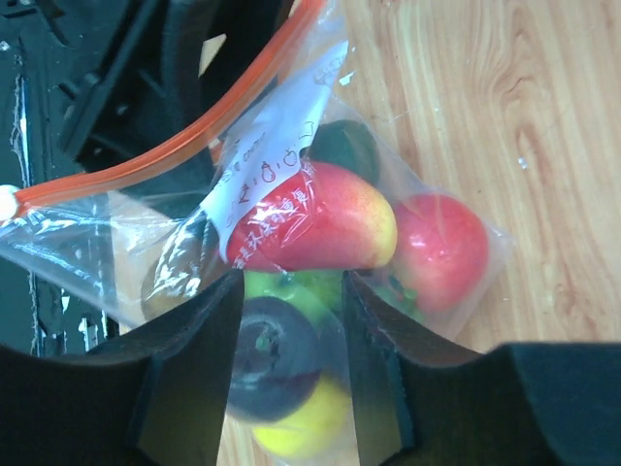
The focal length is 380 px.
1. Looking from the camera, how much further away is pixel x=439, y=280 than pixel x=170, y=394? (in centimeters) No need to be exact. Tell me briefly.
Roughly 15 centimetres farther from the camera.
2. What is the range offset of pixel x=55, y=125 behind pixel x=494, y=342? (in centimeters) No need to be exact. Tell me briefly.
by 6 centimetres
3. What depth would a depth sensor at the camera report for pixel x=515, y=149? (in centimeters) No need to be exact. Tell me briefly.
Its depth is about 30 centimetres.
